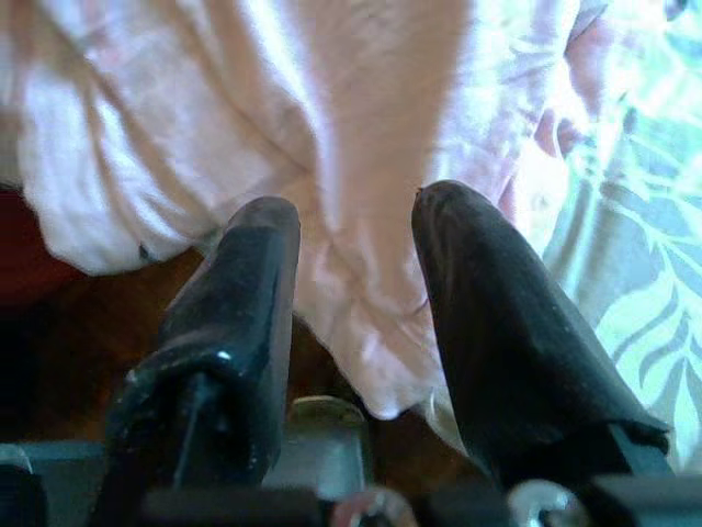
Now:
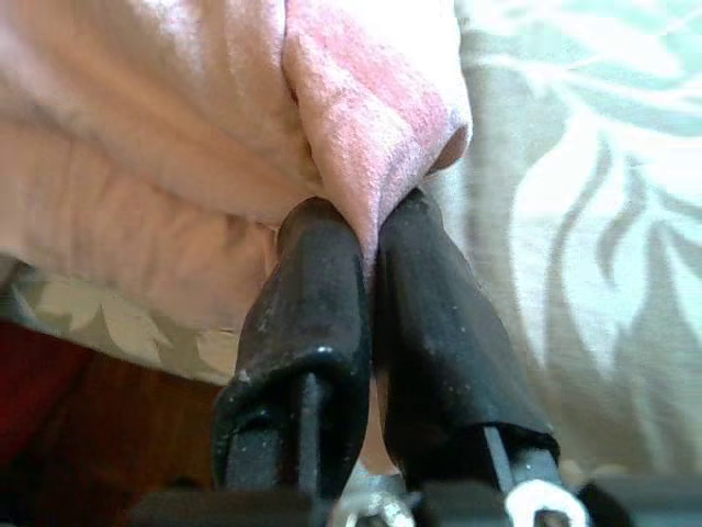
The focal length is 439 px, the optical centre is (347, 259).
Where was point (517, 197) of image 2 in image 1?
[608, 310]
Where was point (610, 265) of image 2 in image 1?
[645, 373]
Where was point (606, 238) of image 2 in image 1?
[649, 357]
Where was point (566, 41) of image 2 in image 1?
[679, 220]
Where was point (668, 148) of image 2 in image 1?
out of view
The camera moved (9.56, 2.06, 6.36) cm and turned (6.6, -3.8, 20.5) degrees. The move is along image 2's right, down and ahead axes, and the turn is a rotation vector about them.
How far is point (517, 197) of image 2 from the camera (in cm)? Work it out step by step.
Match in image 1: (608, 310)
Lens distortion: small
Without the rotation = (608, 310) rotated by (-6.6, 3.8, -20.5) degrees = (661, 259)
Shift in x = 661 − 517 = 144 px
Pixels from centre = 661 − 347 = 314 px
Depth = (focal length × move right − pixels from centre × move ahead) ÷ shift = (439 × 9.56 − 314 × 6.36) ÷ 144 = (4196.84 − 1997.04) ÷ 144 = 2199.8 ÷ 144 = 15.3 cm
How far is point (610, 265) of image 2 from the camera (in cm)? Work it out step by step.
Match in image 1: (645, 373)
Lens distortion: small
Without the rotation = (645, 373) rotated by (-6.6, 3.8, -20.5) degrees = (729, 308)
Shift in x = 729 − 610 = 119 px
Pixels from centre = 729 − 347 = 382 px
Depth = (focal length × move right − pixels from centre × move ahead) ÷ shift = (439 × 9.56 − 382 × 6.36) ÷ 119 = (4196.84 − 2429.52) ÷ 119 = 1767.32 ÷ 119 = 14.9 cm
